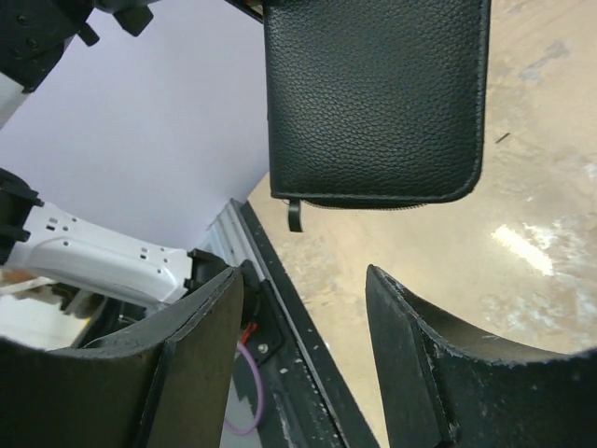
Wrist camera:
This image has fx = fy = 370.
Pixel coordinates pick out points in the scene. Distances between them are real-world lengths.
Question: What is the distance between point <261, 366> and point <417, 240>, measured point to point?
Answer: about 292 mm

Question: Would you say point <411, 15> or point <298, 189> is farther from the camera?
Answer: point <298, 189>

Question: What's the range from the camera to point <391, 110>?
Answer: about 167 mm

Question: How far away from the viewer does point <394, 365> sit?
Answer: about 98 mm

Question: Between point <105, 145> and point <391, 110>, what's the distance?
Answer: about 644 mm

